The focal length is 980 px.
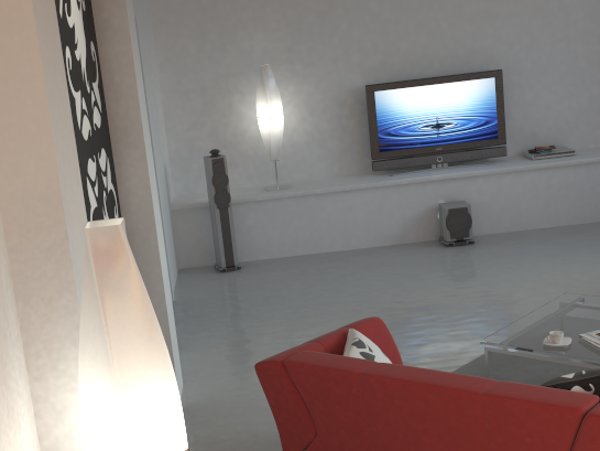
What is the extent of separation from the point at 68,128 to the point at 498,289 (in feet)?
17.5

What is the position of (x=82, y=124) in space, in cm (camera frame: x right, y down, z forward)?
(-108, -50, 477)

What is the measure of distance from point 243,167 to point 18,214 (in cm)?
720

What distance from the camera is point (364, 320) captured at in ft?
17.2

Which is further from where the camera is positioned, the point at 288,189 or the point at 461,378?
the point at 288,189

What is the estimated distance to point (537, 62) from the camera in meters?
10.2

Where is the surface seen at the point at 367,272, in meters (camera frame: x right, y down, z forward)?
(0.60, 0.43, 8.88)

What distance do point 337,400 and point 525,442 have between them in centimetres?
89

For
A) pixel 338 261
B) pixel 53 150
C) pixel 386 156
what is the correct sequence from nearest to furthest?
pixel 53 150
pixel 338 261
pixel 386 156

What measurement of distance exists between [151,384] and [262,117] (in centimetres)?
708

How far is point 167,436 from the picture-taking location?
2.89 meters

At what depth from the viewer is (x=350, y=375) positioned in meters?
4.38

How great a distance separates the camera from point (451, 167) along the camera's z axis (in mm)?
10048

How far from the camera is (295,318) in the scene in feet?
25.4

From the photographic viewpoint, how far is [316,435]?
185 inches

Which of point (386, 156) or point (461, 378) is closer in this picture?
point (461, 378)

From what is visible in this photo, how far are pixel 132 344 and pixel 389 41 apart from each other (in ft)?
25.2

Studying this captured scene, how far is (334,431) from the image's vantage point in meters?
4.59

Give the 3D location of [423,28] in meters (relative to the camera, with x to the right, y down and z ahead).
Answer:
(1.24, -1.99, 10.03)

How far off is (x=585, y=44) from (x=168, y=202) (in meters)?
4.50

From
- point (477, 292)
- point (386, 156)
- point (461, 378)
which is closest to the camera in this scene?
point (461, 378)

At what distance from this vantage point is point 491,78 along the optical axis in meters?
9.94

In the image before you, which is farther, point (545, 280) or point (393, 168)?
point (393, 168)
